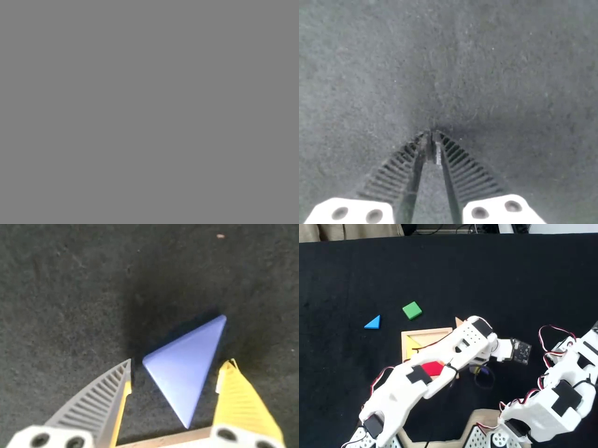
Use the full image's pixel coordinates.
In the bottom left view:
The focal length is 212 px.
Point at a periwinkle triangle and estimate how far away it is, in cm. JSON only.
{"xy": [187, 364], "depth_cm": 12.0}
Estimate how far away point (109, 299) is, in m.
0.114
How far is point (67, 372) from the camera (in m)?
0.133
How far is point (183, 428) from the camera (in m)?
0.143
